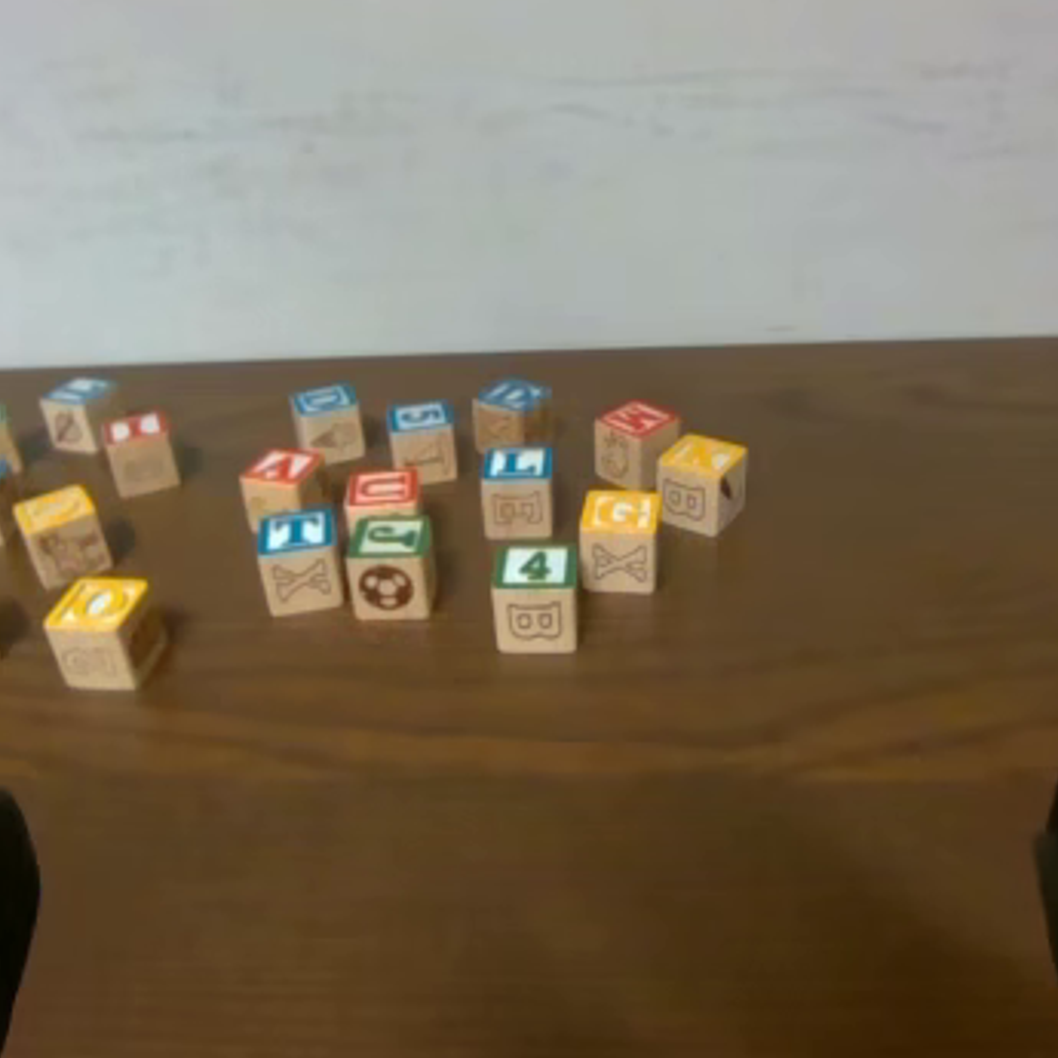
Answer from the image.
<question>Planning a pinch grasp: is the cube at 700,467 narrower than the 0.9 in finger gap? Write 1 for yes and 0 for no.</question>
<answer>0</answer>
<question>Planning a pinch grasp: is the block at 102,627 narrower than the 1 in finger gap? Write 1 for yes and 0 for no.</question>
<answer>0</answer>
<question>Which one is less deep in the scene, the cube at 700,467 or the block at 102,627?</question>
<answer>The block</answer>
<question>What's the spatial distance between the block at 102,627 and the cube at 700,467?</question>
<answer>Approx. 9.7 in</answer>
